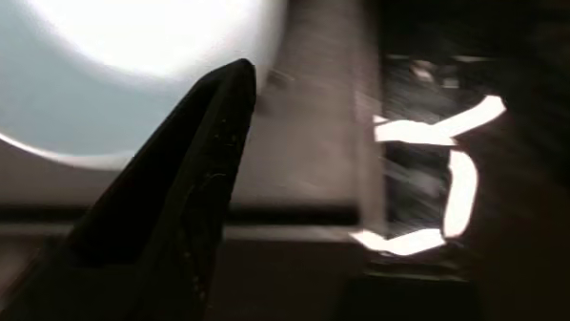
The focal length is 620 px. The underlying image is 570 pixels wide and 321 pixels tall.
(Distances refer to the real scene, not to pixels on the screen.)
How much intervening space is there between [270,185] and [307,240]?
0.027 metres

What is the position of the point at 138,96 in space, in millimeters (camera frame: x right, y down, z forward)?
(-51, -23, 232)

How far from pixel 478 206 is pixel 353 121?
5.8cm

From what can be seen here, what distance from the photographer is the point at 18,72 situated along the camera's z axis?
229mm

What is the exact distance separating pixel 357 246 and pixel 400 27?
0.088m

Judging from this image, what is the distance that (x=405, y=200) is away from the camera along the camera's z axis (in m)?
0.233

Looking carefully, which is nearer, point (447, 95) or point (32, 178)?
point (447, 95)

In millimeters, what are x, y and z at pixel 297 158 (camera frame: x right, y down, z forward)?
(5, -1, 236)

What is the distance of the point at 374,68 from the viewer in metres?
0.218

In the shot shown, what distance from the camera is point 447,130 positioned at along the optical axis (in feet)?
0.721

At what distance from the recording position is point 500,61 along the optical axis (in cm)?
20.5

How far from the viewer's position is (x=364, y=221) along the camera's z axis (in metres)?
0.240

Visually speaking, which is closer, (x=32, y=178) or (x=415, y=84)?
(x=415, y=84)

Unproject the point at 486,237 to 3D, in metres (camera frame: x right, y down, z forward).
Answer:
(0.078, 0.030, 0.230)

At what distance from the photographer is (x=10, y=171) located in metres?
0.261

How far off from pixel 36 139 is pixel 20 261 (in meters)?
0.079

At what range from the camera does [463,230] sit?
23.2cm

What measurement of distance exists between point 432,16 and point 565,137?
2.61 inches

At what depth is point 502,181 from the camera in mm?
221

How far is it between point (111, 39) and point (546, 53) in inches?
6.17
